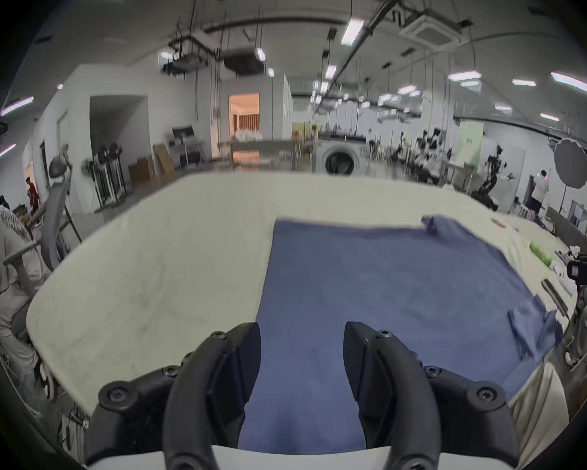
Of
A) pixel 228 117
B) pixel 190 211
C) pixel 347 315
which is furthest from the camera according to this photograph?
pixel 228 117

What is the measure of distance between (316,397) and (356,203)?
58.7cm

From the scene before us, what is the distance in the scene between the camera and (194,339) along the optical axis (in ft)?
0.658

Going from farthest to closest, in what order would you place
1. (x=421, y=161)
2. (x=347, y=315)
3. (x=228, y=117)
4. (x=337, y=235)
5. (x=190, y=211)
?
1. (x=228, y=117)
2. (x=421, y=161)
3. (x=190, y=211)
4. (x=337, y=235)
5. (x=347, y=315)

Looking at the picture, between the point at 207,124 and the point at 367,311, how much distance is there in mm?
6971

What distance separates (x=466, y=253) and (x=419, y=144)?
20.925 feet

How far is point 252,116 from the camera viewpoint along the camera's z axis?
593.1 cm

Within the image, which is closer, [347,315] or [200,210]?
[347,315]

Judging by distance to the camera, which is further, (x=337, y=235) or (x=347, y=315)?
(x=337, y=235)

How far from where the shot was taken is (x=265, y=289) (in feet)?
0.936

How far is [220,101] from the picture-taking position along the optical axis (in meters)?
5.468

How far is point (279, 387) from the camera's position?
15.9 cm

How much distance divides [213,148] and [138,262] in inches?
264.77

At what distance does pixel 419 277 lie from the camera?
0.306 metres

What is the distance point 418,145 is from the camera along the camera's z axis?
4854 mm

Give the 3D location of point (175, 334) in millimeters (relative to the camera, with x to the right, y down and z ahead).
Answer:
(-161, 132, 201)

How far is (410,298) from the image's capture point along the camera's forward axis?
26.2 cm

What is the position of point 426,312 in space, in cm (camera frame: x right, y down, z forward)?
(21.0, 12.2, 23.3)

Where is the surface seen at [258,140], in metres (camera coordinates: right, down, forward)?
(-0.416, -1.114, 2.040)

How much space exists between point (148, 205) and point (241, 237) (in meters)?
0.512

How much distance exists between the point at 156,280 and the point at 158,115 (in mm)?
6000

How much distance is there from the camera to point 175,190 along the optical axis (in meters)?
0.760

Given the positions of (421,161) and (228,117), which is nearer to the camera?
(421,161)
